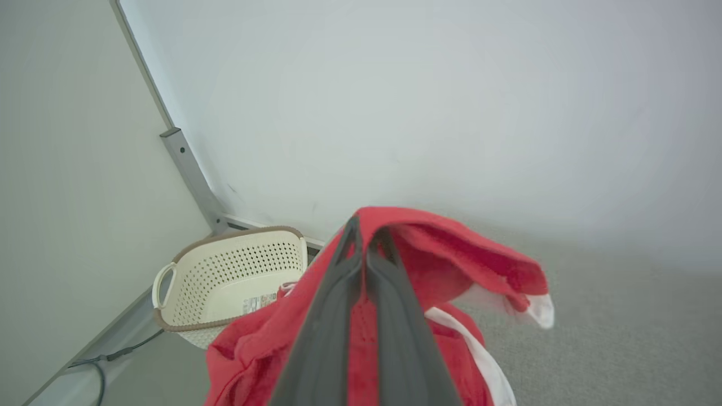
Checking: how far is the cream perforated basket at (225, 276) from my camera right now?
682 millimetres
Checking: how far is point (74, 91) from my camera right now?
432 millimetres
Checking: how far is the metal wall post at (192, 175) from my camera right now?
641 millimetres
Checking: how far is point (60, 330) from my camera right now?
492 millimetres
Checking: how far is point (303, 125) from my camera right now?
490 millimetres
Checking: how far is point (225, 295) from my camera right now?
668 millimetres
